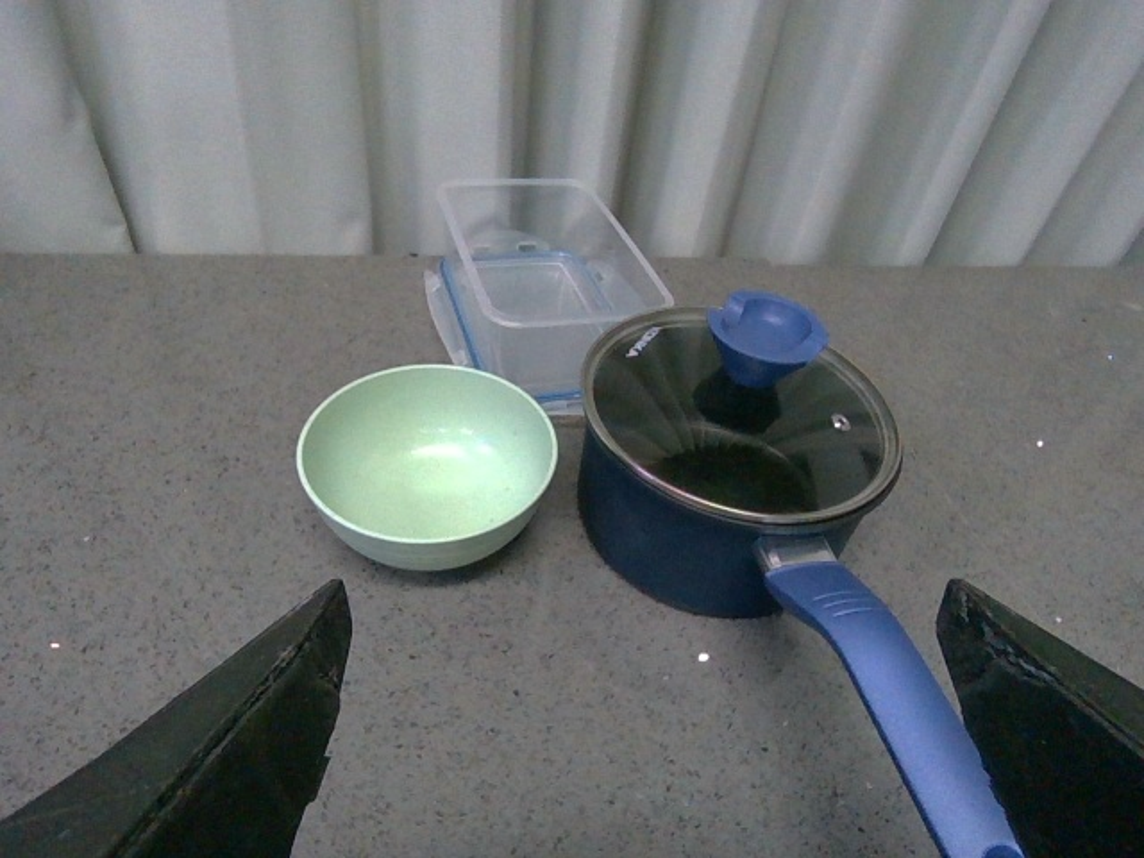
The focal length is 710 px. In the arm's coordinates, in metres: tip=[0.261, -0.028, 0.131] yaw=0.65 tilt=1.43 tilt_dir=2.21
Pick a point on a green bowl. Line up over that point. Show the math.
Green bowl: at (426, 463)
Spot straight below the gripper: below the image
Error right in the image ~ -0.079 m
Error up in the image ~ 0.260 m
Image right, in the arm's axes = (cos(yaw), sin(yaw)) = (cos(0.65), sin(0.65)) = (0.796, 0.605)
Image up, in the arm's axes = (-sin(yaw), cos(yaw)) = (-0.605, 0.796)
Move = error right * image right + error up * image up = -0.079 * (0.796, 0.605) + 0.260 * (-0.605, 0.796) = (-0.220, 0.159) m
New position = tip + move = (0.261, -0.028) + (-0.220, 0.159) = (0.041, 0.131) m
Distance to move = sqrt((-0.220)**2 + 0.159**2) = 0.271 m
Already lined up (within 0.02 m)? 0.271 >= 0.02, so no
